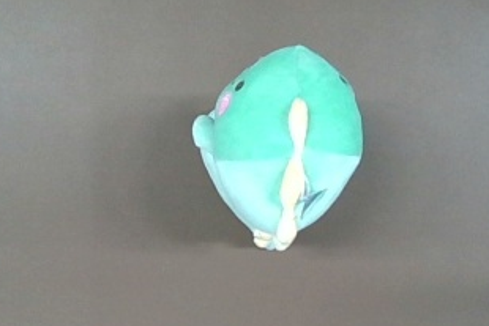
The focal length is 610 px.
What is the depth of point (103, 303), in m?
0.594
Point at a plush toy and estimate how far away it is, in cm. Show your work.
Pixel: (278, 140)
Endpoints: (223, 197), (348, 83)
Apparent size = sqrt((348 - 223)^2 + (197 - 83)^2) = 169 px
True size: about 11.5 cm
Distance = focal length * true size / apparent size = 610 * 11.5 / 169 = 41.5 cm
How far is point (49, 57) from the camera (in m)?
0.555
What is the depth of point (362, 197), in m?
0.571
